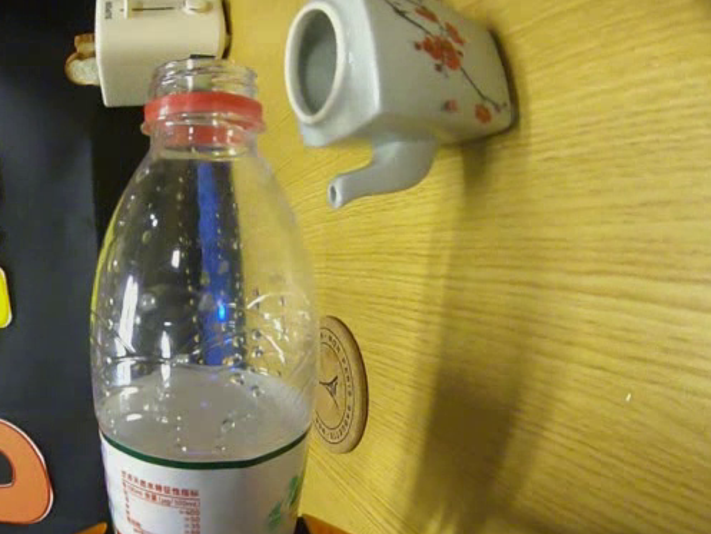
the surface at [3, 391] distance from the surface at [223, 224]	698 millimeters
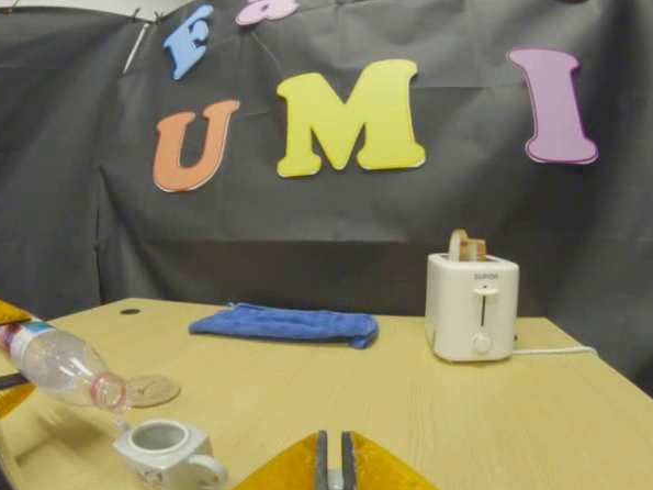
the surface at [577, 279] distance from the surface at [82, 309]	1409 millimeters
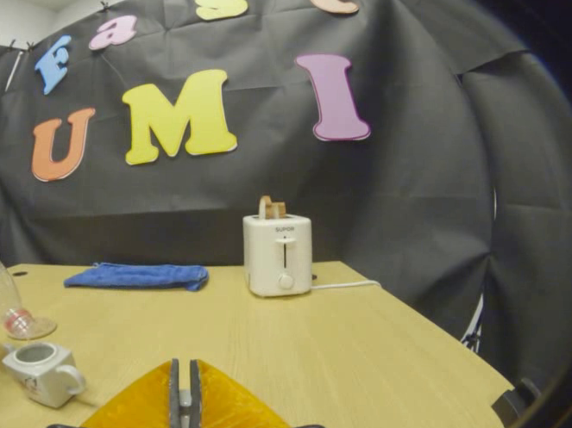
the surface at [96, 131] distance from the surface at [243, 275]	726 millimeters
